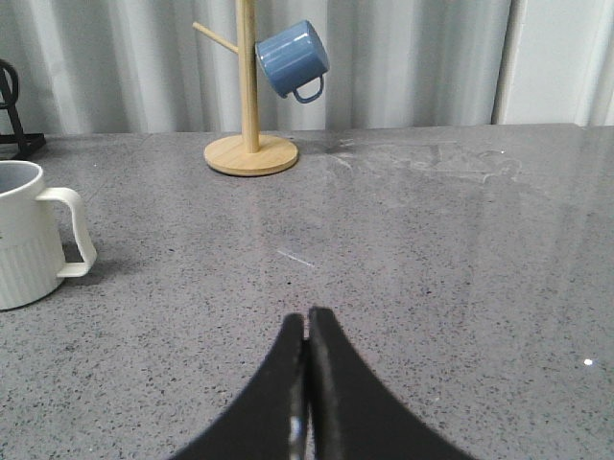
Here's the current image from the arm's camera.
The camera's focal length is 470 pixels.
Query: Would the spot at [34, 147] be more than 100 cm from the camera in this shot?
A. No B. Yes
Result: A
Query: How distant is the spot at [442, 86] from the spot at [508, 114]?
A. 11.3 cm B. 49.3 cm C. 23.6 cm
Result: A
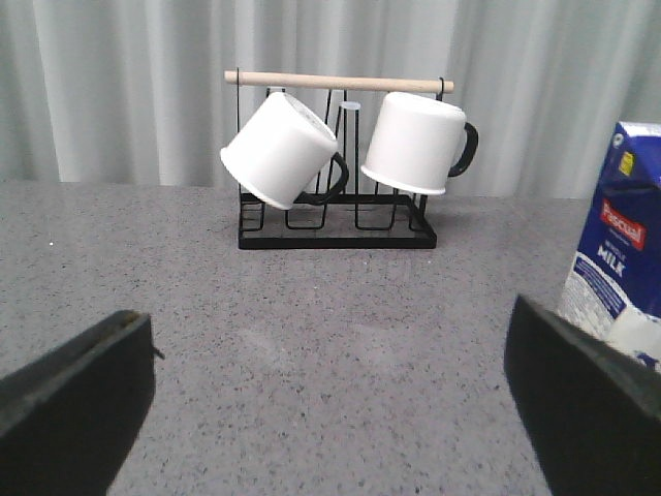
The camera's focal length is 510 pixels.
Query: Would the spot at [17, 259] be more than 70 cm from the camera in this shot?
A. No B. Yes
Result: A
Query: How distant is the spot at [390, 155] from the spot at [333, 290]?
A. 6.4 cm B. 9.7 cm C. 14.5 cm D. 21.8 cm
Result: C
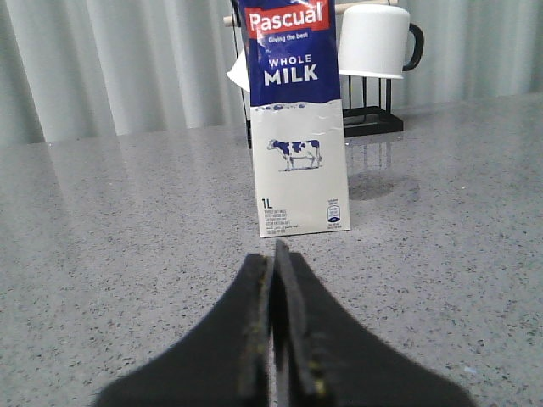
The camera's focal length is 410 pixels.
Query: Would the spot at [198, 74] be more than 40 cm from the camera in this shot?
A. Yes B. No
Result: A
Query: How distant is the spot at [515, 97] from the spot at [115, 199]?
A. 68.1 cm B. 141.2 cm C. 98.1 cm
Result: A
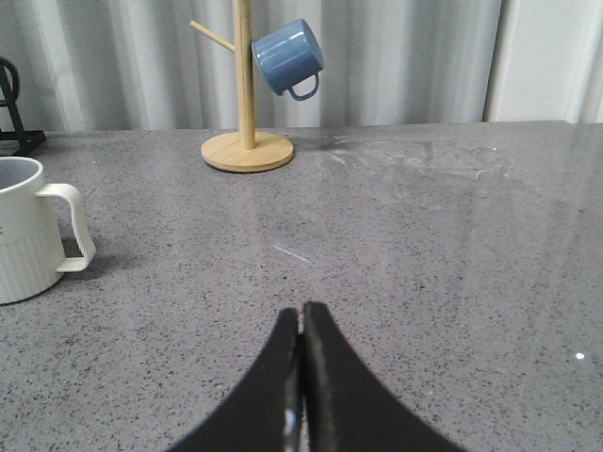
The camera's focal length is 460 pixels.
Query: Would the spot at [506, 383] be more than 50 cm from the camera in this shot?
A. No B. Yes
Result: A
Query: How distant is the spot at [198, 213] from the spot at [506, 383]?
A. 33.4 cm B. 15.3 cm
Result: A
